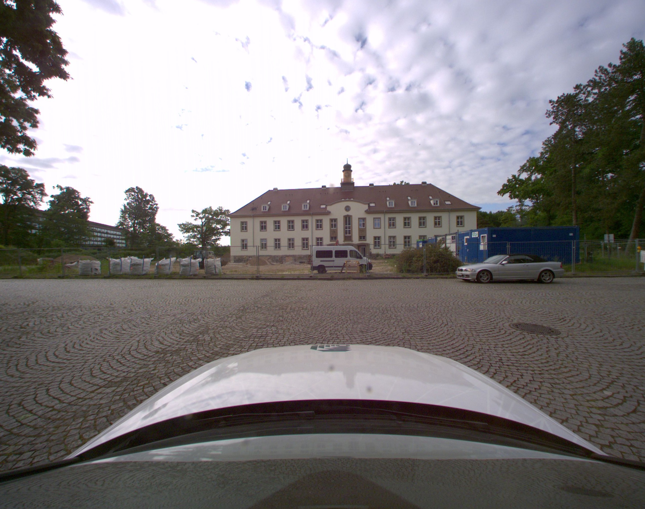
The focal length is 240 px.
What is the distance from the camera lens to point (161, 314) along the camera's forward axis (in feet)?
20.5

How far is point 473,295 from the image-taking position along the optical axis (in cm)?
806

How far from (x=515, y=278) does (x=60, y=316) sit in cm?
1636

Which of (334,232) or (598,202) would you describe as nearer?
(598,202)

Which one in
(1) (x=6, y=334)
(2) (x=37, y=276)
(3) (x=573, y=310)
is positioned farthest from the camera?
(2) (x=37, y=276)

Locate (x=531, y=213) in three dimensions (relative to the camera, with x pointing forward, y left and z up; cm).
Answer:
(5600, -4743, 916)

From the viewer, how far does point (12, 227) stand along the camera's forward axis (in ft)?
206

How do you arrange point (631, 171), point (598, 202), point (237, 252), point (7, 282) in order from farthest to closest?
point (237, 252), point (598, 202), point (631, 171), point (7, 282)

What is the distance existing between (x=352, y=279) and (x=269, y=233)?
129 ft

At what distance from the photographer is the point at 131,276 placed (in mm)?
16320

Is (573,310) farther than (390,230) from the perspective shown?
No

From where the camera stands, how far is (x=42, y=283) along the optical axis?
14.0m

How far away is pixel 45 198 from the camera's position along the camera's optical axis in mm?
70425

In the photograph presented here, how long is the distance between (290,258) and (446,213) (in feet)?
106

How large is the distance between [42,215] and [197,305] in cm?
8935

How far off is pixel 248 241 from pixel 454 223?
137ft

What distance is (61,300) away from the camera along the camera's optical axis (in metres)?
8.71

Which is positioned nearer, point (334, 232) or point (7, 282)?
point (7, 282)

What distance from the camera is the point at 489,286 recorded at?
32.4 feet

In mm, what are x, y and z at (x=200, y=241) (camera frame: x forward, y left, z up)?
(77734, 40642, 3813)

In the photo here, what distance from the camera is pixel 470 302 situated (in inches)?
275

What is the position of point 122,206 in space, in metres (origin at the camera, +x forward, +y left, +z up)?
(71.60, 60.69, 13.52)

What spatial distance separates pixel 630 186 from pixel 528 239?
731 inches
